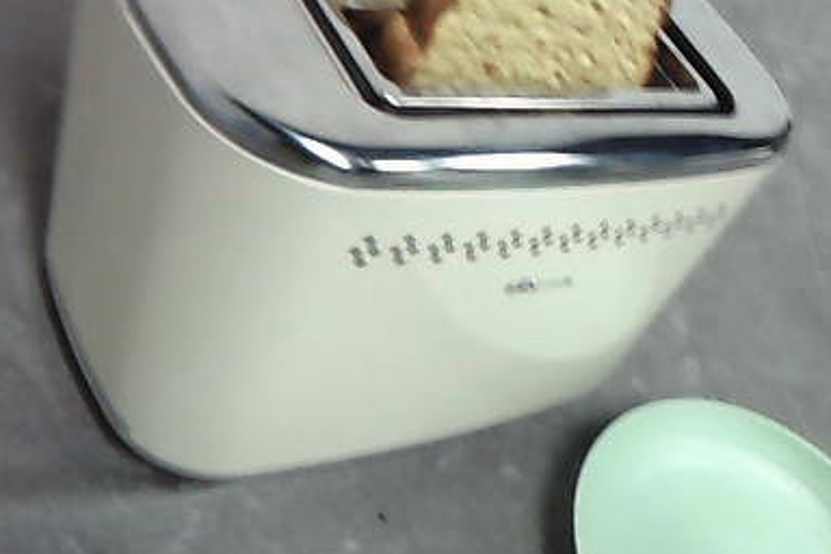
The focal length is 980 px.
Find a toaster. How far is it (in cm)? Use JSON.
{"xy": [310, 262], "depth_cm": 29.0}
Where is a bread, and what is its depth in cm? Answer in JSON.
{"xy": [542, 1], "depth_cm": 31.9}
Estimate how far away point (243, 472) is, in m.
0.379
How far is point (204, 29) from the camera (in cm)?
27.0
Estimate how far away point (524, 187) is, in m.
0.306
